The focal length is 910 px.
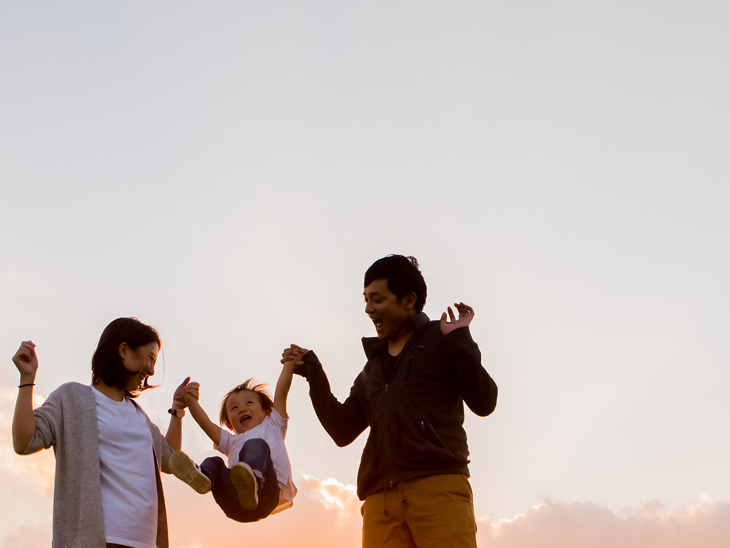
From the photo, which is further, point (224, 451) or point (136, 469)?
point (224, 451)

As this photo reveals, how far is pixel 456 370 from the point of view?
16.9 feet

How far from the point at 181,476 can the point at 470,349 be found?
71.3 inches

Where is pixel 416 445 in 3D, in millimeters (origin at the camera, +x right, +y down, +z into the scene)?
(278, 946, 4900)

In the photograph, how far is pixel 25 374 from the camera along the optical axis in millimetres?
4694

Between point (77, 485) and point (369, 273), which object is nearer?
point (77, 485)

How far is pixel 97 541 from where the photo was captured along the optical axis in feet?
14.9

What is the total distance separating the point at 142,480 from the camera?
4.87 metres

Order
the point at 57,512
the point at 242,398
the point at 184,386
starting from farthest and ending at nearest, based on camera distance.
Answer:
the point at 242,398
the point at 184,386
the point at 57,512

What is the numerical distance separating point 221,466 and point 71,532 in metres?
1.25

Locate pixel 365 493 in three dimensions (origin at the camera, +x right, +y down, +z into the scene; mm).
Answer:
(3, 1269, 5143)

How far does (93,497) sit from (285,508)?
1.67 m

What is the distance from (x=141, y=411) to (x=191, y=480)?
486 millimetres

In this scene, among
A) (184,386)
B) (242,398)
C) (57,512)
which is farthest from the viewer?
(242,398)

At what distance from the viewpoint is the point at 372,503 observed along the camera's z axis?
5066mm

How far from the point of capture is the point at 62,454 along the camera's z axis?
477cm

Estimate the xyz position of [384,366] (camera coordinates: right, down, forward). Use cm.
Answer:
(12, 58, 552)

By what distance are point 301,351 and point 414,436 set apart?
3.75 feet

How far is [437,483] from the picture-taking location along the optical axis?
15.9ft

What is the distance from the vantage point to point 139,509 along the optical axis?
188 inches

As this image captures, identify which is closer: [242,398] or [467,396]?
[467,396]

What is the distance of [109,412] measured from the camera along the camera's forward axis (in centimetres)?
501

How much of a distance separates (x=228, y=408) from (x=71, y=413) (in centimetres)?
184
